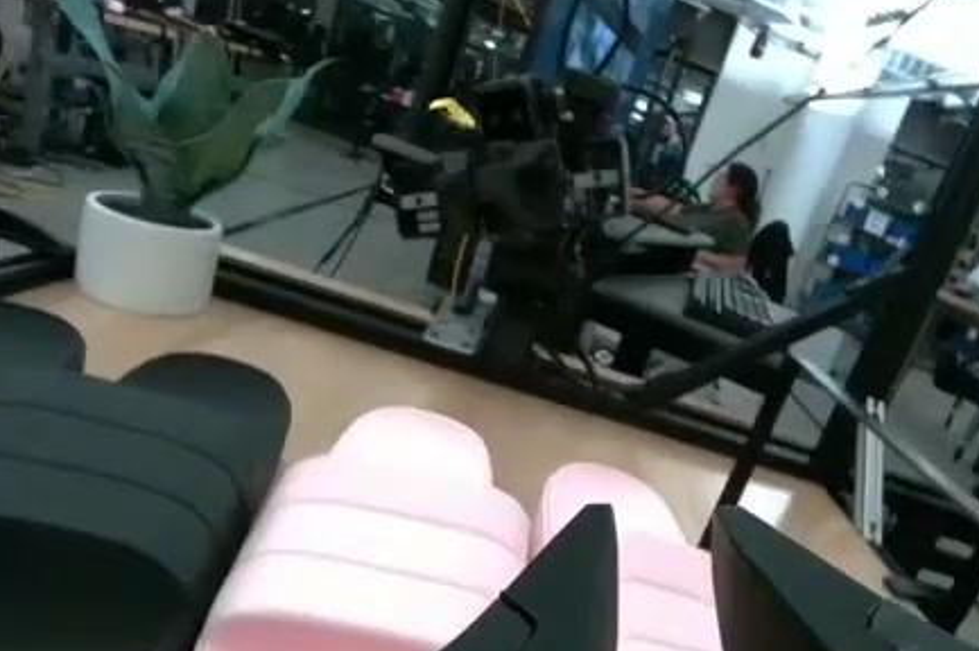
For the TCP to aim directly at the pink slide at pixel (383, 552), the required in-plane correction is 3.2 in to the left and 2.8 in down.
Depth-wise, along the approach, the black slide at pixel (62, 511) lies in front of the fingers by 3.3 in.
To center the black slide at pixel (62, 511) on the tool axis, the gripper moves 6.4 in to the left and 1.7 in down.
